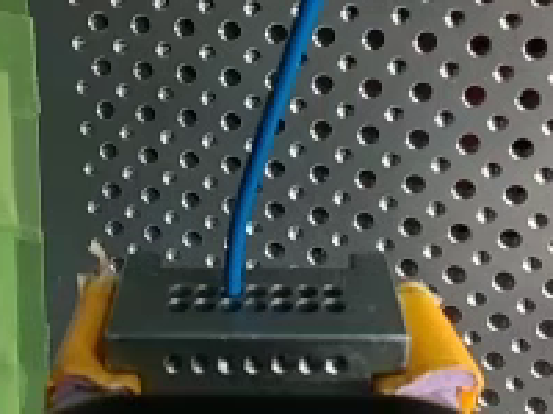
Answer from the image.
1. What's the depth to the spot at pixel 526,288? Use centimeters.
36 cm.
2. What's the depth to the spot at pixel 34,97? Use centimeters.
38 cm.
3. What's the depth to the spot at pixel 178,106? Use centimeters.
36 cm.
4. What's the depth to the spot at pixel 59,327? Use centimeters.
44 cm.
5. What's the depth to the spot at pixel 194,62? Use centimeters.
35 cm.
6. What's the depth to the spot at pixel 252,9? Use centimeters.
34 cm.
